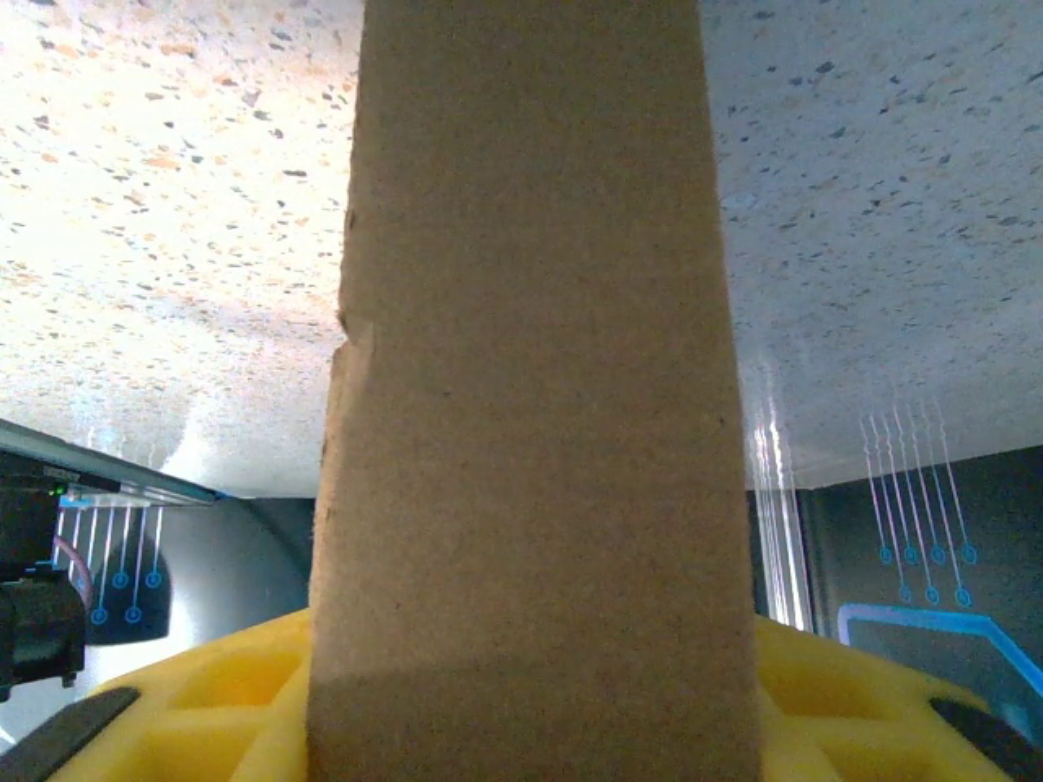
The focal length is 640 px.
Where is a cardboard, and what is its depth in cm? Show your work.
Position in the image: (530, 582)
Edge pixels: (331, 390), (735, 390)
Apparent size = 735 - 331 = 404 px
Physical size ~ 3.8 cm
Depth = focal length * physical size / apparent size = 640 * 3.8 / 404 = 6.0 cm
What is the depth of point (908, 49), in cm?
9.9
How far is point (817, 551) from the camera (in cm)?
80.4
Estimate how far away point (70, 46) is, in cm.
9.4
